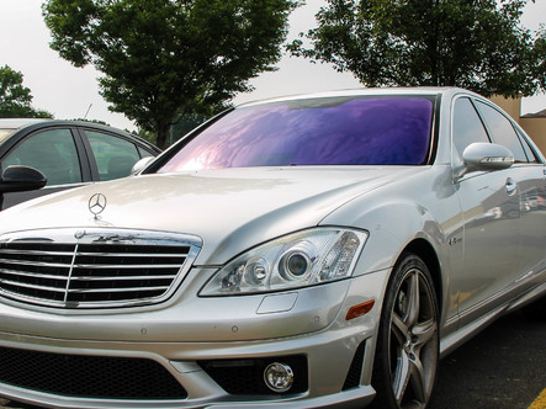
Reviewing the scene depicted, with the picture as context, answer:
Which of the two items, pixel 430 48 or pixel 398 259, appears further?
pixel 430 48

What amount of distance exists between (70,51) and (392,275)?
31634mm

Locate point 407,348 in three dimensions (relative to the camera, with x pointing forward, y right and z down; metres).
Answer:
(3.24, 0.55, 0.58)

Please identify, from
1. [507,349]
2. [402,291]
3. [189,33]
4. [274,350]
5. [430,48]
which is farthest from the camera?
[189,33]

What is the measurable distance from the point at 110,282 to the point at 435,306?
1437 millimetres

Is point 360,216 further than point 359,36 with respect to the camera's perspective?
No

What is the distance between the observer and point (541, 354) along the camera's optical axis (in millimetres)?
4810

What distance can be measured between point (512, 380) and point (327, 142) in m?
1.58

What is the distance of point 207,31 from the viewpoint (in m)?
31.3

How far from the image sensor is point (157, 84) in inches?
1242

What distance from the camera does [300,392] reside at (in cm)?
277

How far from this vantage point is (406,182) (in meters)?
3.52

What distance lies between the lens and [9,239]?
126 inches

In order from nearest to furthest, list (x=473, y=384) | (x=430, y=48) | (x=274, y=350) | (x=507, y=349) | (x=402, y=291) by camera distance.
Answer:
(x=274, y=350)
(x=402, y=291)
(x=473, y=384)
(x=507, y=349)
(x=430, y=48)

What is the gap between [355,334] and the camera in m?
2.81

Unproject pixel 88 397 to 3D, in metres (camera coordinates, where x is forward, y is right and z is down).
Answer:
(2.87, -0.68, 0.71)

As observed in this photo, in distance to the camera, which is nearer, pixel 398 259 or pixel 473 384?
pixel 398 259

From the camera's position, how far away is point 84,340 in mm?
2799

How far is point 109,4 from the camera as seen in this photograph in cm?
3162

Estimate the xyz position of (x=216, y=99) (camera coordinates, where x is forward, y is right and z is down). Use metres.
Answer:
(34.45, -2.48, -4.61)

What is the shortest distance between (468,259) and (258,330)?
161 centimetres

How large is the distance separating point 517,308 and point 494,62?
21.9m

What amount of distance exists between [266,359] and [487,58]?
24164 millimetres
